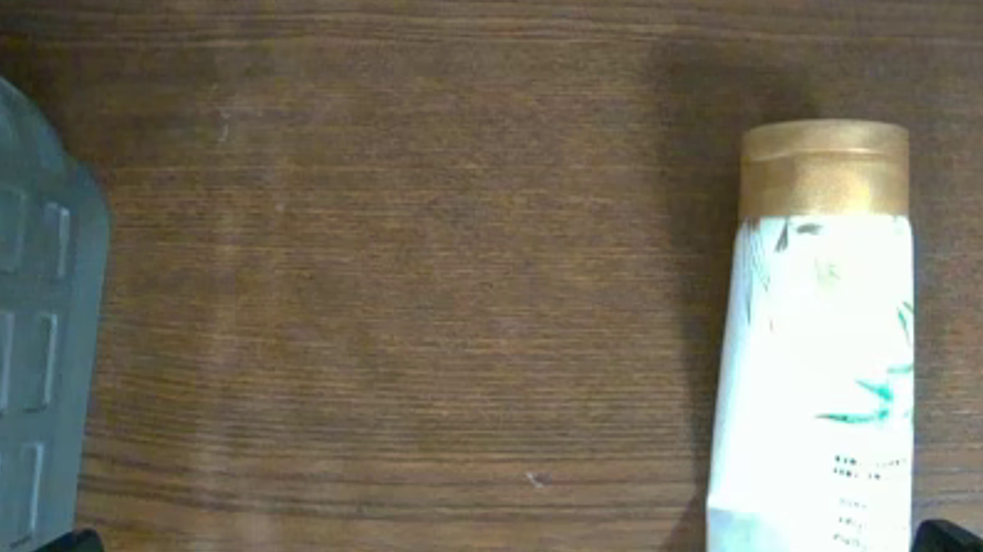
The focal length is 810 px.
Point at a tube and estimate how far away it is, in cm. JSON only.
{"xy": [805, 503], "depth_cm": 23.8}
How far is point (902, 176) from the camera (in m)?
0.233
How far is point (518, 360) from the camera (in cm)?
27.0
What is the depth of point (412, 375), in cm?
27.1
